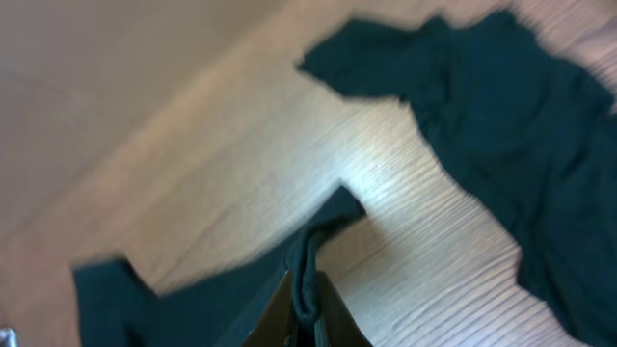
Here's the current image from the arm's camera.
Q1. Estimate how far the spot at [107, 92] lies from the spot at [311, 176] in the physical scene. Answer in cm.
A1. approx. 36.2 centimetres

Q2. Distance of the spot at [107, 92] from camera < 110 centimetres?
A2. yes

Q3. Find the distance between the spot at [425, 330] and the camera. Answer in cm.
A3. approx. 40.6 centimetres

